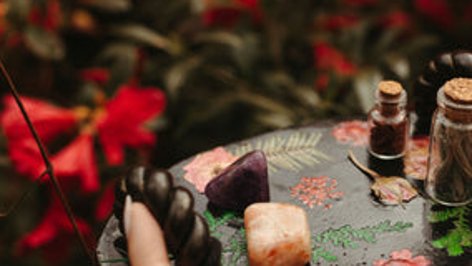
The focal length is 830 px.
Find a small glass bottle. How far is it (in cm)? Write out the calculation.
Position in the image: (457, 142)
Edges: (447, 203), (466, 78)
Size in pixels = √((466 - 447)² + (203 - 78)²) = 126 px
Actual size ≈ 4.7 cm
Distance from the camera = focal length × actual size / size in pixels = 830 × 4.7 / 126 = 31.0 cm
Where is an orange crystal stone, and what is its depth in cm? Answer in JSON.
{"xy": [276, 238], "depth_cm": 28.6}
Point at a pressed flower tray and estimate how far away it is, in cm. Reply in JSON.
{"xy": [341, 233], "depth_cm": 31.1}
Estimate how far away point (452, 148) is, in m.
0.31
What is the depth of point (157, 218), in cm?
27.0
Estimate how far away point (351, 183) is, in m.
0.33
